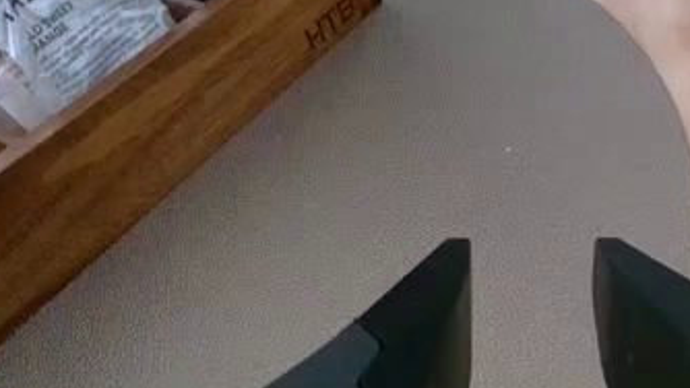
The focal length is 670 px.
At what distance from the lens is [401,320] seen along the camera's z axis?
76 mm

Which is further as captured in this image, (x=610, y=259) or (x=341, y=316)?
(x=341, y=316)

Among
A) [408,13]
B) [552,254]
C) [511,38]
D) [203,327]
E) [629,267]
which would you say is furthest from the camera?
[408,13]

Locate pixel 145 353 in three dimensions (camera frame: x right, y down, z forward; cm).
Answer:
(-5.8, 4.8, 21.9)

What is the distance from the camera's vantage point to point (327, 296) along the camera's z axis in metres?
0.21

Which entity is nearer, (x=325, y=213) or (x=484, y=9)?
(x=325, y=213)

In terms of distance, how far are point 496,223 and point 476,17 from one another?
0.12 m

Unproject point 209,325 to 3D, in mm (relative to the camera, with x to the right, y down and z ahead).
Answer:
(-40, 40, 219)

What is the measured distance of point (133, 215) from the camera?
25.5 cm

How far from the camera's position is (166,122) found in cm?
24.7

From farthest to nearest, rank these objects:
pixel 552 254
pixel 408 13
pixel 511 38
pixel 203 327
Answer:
pixel 408 13 → pixel 511 38 → pixel 203 327 → pixel 552 254

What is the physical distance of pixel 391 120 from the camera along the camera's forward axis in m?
0.26

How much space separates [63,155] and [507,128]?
14.6cm

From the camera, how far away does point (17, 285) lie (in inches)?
9.27

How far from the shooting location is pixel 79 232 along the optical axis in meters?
0.24

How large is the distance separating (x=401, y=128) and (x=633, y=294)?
177 mm

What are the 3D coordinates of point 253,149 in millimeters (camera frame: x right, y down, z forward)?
(-34, -17, 268)

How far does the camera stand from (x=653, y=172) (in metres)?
0.21

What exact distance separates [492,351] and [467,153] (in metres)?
0.08

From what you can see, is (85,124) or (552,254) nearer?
(552,254)

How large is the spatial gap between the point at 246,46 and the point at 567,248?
0.14 m

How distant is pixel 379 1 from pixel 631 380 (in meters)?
0.26

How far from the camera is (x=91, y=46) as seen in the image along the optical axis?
24.4 centimetres
